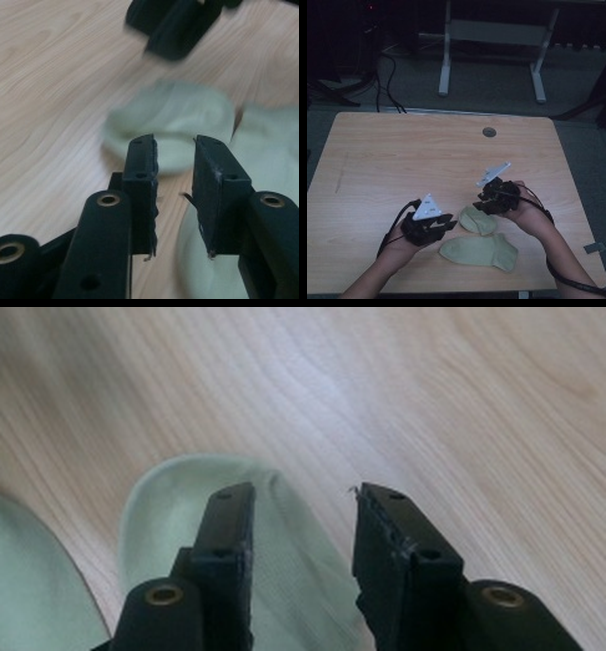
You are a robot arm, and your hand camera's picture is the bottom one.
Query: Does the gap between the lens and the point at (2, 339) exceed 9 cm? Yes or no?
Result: Yes
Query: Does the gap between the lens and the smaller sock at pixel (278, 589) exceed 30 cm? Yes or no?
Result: No
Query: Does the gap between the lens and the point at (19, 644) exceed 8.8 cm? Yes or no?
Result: Yes
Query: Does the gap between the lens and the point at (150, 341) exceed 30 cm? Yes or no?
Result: No
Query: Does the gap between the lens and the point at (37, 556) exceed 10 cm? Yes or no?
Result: Yes
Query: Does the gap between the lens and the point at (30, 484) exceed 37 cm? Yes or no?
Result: No
